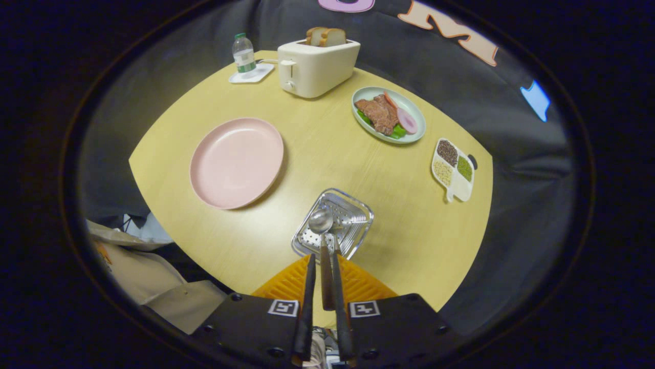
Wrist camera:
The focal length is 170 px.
| the round pink plate at 236,161 / the cream toaster at 317,69 distance | 28.5cm |
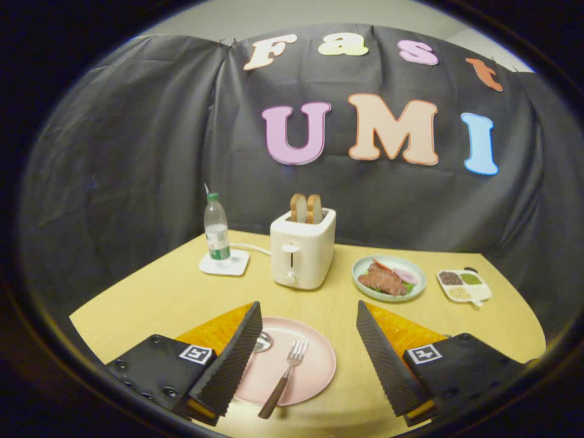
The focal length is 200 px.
| pixel 193,229 / the toaster at 302,255 distance | 73.4cm |
